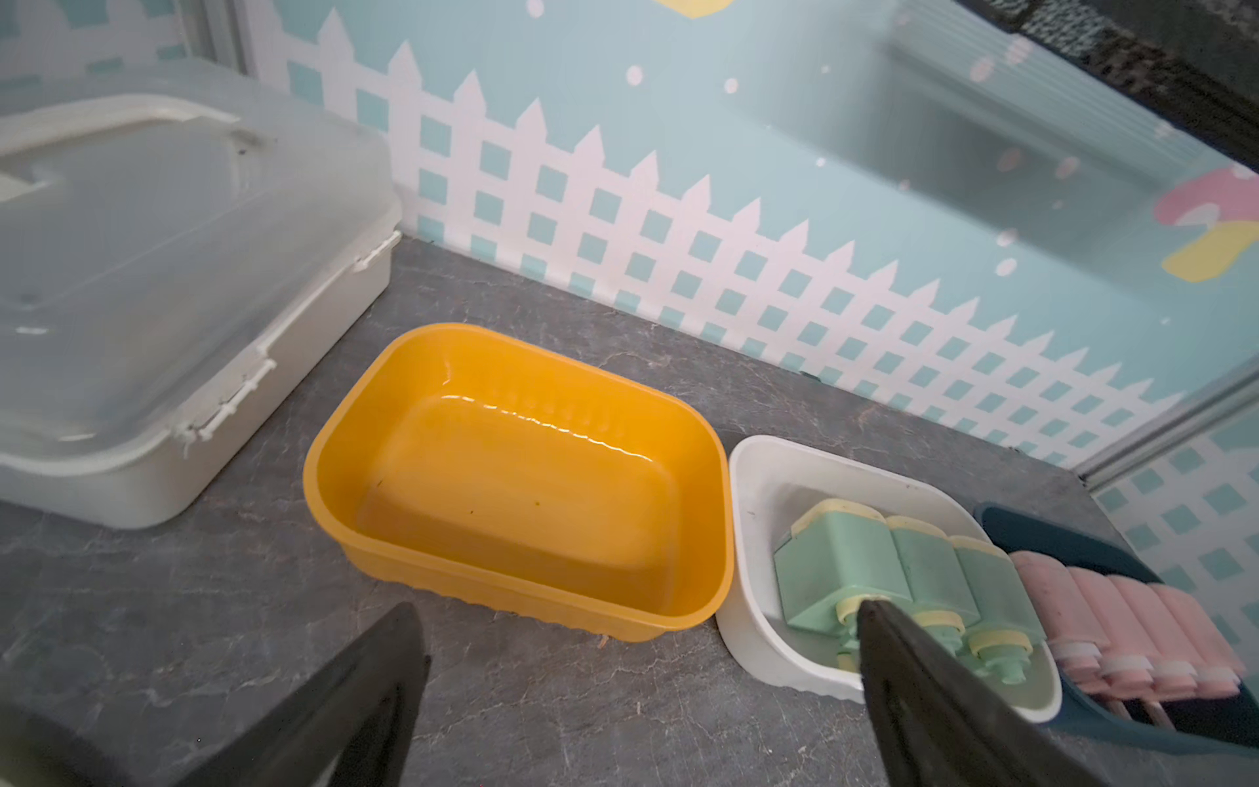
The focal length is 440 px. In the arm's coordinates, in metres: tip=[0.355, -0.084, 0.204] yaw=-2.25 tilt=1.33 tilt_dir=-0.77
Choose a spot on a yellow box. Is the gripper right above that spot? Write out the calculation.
Yellow box: at (513, 482)
Where the gripper would land: (502, 785)
Error right in the image ≈ -0.027 m (measured in the arm's xy plane; from this camera angle, the point appears right of the landing spot)
Error up in the image ≈ 0.158 m
Image right, in the arm's axes = (cos(yaw), sin(yaw)) = (cos(-2.25), sin(-2.25)) = (-0.628, -0.778)
Image up, in the arm's axes = (-sin(yaw), cos(yaw)) = (0.778, -0.628)
Move = error right × image right + error up × image up = -0.027 × (-0.628, -0.778) + 0.158 × (0.778, -0.628) = (0.140, -0.078) m
Target = tip + move = (0.355, -0.084) + (0.140, -0.078) = (0.495, -0.162) m
Distance to move = √(0.140² + (-0.078)²) = 0.160 m
Lined up (within 0.02 m)? 0.160 ≥ 0.02, so no
